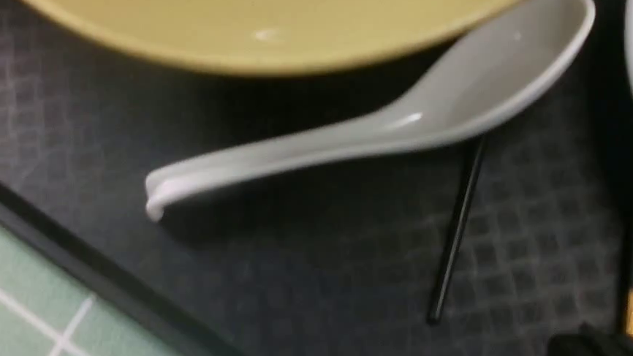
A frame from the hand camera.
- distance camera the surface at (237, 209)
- around 24 cm
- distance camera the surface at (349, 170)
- around 24 cm
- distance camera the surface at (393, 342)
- around 21 cm
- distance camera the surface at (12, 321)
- around 23 cm
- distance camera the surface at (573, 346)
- around 10 cm
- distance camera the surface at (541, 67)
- around 21 cm
